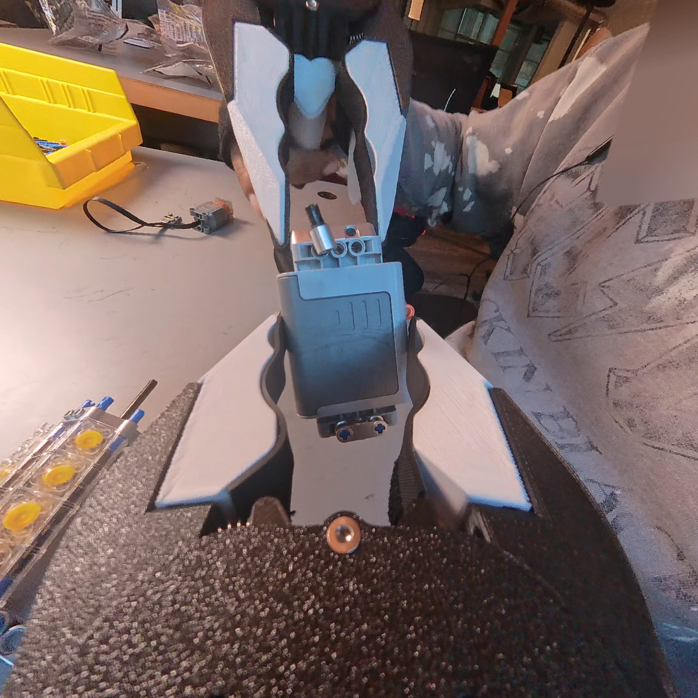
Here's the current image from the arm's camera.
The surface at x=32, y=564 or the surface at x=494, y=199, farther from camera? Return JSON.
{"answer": "surface at x=494, y=199"}

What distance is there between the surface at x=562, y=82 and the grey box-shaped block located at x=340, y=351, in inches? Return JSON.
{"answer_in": 14.0}

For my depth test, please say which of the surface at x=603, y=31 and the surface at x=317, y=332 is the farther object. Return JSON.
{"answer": "surface at x=603, y=31"}

